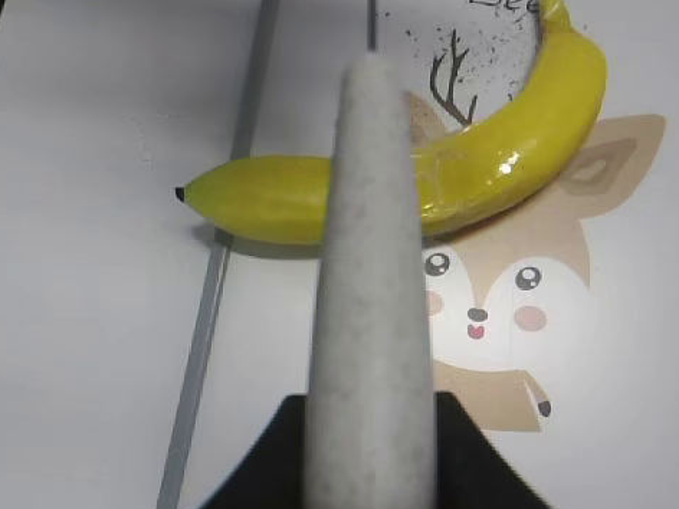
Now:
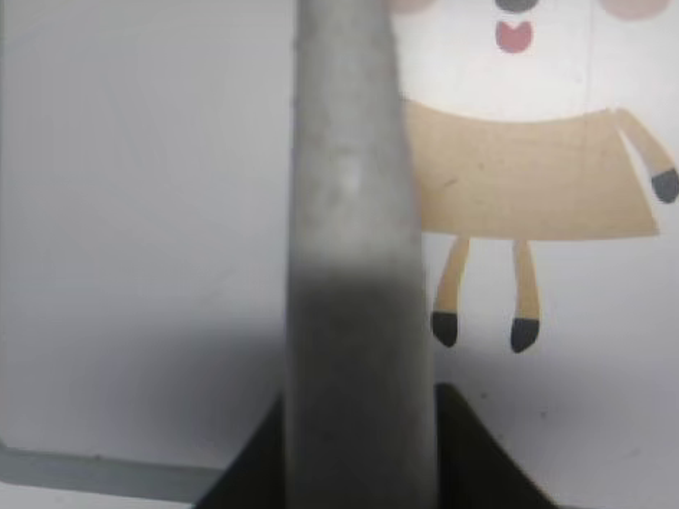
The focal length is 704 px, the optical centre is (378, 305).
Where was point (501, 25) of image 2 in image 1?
[470, 326]
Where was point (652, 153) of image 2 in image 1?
[538, 392]
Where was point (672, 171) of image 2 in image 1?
[547, 402]
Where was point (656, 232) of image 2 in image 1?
[540, 430]
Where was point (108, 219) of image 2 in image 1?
[259, 397]
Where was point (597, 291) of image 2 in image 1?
[512, 457]
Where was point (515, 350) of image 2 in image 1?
hidden
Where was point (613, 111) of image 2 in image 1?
[520, 371]
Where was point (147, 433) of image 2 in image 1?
out of view
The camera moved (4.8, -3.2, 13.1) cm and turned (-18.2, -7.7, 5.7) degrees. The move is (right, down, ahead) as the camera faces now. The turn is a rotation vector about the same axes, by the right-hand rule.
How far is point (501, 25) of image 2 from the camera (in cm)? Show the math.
Match in image 1: (470, 326)
Lens distortion: small
Without the rotation = (470, 326) rotated by (18.2, 7.7, -5.7) degrees = (566, 79)
Shift in x = 566 - 501 = 65 px
Pixels from centre = 566 - 378 = 188 px
Depth = (focal length * move right - pixels from centre * move ahead) / shift = (704 * 4.8 - 188 * 13.1) / 65 = (3379.2 - 2462.8) / 65 = 916.4 / 65 = 14.1 cm
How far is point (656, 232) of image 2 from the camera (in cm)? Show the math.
Match in image 1: (540, 430)
Lens distortion: small
Without the rotation = (540, 430) rotated by (18.2, 7.7, -5.7) degrees = (644, 183)
Shift in y = 183 - 232 = -49 px
Pixels from centre = 183 - 305 = -122 px
Depth = (focal length * move down - pixels from centre * move ahead) / shift = (704 * (-3.2) - (-122) * 13.1) / (-49) = (-2252.8 - (-1598.2)) / (-49) = -654.6 / (-49) = 13.4 cm
